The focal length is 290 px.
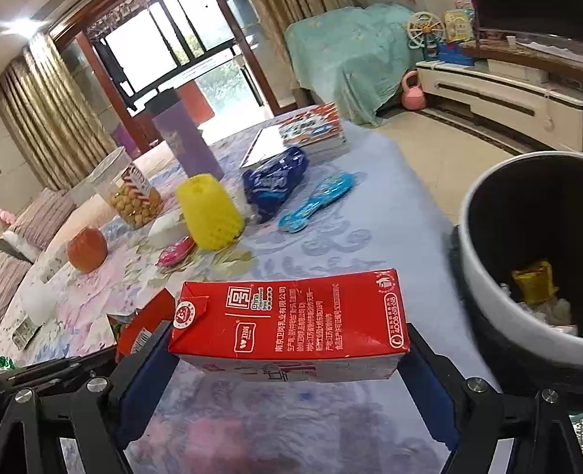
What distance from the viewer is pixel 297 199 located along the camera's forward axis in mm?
343

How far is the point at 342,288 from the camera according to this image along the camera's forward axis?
0.10m

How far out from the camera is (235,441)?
14.7cm

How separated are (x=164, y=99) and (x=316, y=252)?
1.198ft

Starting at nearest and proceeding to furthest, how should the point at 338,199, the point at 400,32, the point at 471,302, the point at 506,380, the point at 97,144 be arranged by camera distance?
the point at 506,380
the point at 471,302
the point at 338,199
the point at 400,32
the point at 97,144

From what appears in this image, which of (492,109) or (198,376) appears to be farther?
(492,109)

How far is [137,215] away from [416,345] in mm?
547

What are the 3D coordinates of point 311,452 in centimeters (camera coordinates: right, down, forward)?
(1.2, 11.6, 12.7)

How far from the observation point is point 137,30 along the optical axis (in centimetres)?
265.9

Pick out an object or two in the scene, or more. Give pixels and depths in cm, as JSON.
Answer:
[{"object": "trash bin", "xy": [511, 327], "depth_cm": 12.0}, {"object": "red carton", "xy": [289, 322], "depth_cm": 9.0}]

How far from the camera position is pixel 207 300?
99mm

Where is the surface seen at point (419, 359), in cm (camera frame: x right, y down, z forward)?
(4.1, 3.9, 8.1)

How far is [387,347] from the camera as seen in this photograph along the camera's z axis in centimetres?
8.2

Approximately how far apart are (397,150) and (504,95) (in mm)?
1077

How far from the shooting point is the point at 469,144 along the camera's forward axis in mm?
1137

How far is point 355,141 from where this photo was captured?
1.302 ft

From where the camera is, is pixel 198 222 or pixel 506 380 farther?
pixel 198 222

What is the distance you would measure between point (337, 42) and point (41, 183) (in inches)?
115.04
